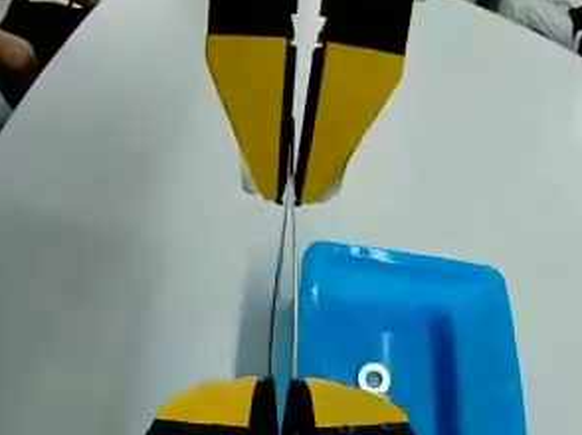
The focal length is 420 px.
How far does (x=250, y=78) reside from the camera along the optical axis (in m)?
0.101

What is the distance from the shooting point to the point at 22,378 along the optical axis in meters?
0.177

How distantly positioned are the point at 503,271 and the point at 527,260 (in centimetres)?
3.4

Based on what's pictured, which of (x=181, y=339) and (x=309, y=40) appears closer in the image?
(x=181, y=339)

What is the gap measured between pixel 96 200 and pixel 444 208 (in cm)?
25.6

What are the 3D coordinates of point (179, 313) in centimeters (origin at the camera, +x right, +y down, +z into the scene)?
(-6.2, 5.4, 22.3)

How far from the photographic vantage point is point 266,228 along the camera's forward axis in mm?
269

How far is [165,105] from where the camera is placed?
0.311 m

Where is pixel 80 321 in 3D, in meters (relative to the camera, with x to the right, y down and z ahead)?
(-0.115, 0.058, 0.205)

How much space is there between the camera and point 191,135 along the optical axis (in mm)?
300

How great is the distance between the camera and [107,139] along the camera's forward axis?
279 millimetres

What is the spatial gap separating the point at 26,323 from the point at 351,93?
0.207m

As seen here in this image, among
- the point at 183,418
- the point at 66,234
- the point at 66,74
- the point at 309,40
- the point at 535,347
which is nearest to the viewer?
the point at 183,418

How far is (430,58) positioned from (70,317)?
0.455m

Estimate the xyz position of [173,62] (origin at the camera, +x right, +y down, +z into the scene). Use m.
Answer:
(-0.105, -0.137, 0.343)

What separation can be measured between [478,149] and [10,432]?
428mm

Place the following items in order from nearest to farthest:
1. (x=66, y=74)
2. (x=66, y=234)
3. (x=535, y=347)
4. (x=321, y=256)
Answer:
(x=321, y=256) → (x=66, y=234) → (x=535, y=347) → (x=66, y=74)

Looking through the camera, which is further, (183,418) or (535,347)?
(535,347)

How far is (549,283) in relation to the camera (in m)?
0.299

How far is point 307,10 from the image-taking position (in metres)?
0.454

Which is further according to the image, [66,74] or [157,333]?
[66,74]

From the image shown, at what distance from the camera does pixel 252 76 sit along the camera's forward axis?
0.329ft
